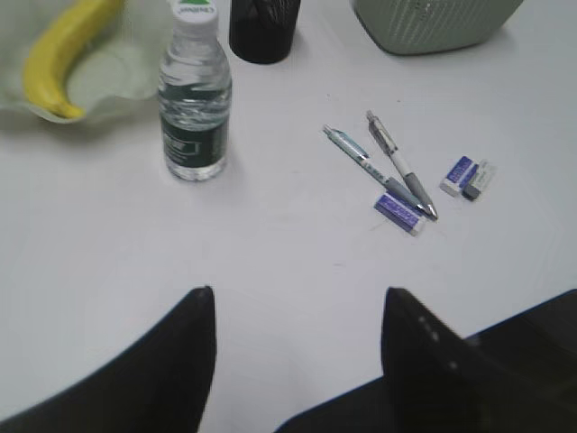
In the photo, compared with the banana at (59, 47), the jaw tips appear lower.
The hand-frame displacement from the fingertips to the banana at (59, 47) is 0.232 metres left, 0.058 metres up and 0.366 metres forward.
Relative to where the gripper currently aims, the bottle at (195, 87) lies 0.073 metres left and 0.036 metres up.
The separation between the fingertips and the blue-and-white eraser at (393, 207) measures 0.330 metres.
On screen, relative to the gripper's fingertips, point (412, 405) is lower.
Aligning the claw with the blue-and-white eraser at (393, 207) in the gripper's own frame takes 0.098 metres right and 0.086 metres down.
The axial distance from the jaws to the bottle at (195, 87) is 0.236 metres.
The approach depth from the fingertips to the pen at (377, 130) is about 0.386 metres.
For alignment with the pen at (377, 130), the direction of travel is right.
